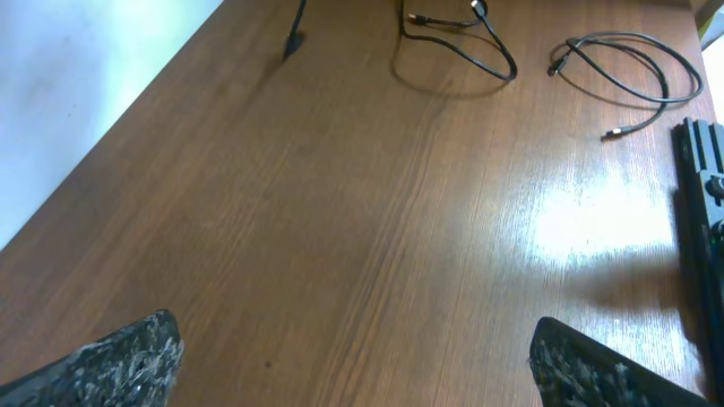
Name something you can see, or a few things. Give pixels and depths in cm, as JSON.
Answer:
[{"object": "brown wooden table", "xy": [338, 226], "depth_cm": 42.7}]

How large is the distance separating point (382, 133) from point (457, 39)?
0.800ft

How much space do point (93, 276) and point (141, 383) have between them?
0.395 metres

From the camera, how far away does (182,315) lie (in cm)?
37.3

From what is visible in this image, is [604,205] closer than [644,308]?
No

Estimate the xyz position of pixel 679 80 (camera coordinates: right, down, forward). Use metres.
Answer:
(0.496, -0.194, 0.570)

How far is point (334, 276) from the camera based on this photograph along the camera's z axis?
39.8cm

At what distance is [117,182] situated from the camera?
1.471ft

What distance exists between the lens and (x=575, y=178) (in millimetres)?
472

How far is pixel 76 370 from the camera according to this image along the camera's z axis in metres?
0.062

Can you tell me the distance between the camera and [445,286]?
1.298 feet

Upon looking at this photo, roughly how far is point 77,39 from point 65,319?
310mm

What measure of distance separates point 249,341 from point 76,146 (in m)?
0.333

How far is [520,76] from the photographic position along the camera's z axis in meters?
0.564

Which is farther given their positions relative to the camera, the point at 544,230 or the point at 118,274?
the point at 544,230

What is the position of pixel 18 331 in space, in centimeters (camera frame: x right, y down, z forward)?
(-34.0, 12.6, 36.0)

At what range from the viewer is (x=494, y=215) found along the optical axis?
0.441 metres
